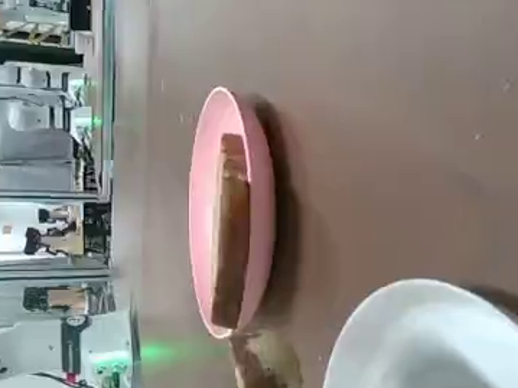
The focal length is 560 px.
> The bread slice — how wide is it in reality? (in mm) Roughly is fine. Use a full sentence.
The breadth of the bread slice is about 22 millimetres.
